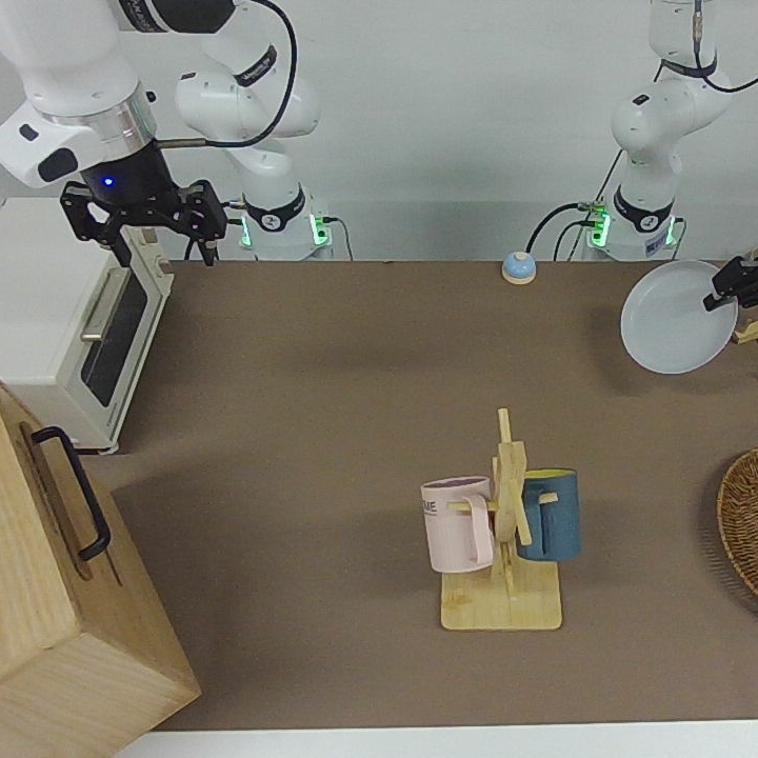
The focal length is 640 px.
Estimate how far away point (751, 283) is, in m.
0.936
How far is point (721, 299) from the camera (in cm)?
97.3
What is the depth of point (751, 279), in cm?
92.9
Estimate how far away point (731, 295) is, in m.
0.958
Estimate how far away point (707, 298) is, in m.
0.986
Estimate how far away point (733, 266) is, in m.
0.919
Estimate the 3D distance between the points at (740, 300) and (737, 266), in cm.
8.3
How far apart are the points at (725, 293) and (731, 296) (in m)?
0.017
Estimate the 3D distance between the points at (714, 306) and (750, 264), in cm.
9.3
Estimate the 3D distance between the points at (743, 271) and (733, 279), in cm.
2.3
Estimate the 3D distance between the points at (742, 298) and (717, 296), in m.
0.037
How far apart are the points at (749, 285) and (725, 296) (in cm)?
3.6
